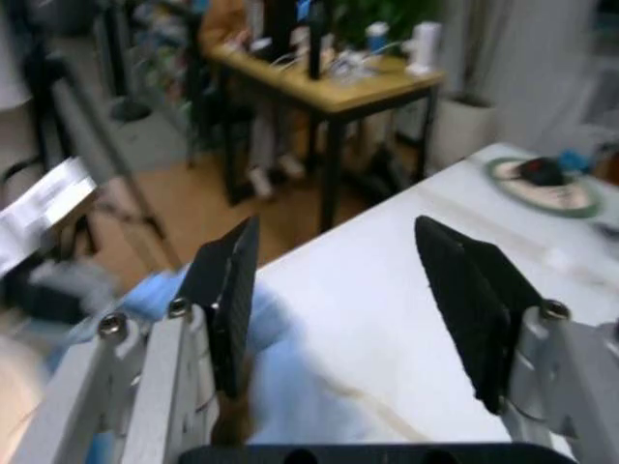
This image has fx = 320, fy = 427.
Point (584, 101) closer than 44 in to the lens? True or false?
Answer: false
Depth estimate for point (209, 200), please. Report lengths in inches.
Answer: Maybe 81 in.
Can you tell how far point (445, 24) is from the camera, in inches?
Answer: 97 in from the camera.
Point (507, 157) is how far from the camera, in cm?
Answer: Its depth is about 75 cm.
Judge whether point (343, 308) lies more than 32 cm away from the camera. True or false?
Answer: true
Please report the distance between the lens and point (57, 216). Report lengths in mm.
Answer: 236 mm or so.
